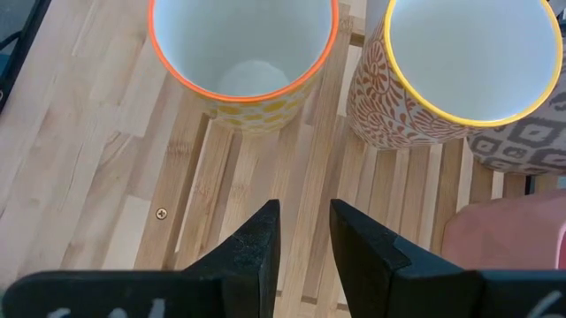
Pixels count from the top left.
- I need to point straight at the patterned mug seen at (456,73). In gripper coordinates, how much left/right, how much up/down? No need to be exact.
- 3 inches right, 2 inches up.
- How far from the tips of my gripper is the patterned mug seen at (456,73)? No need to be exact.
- ~4 inches.
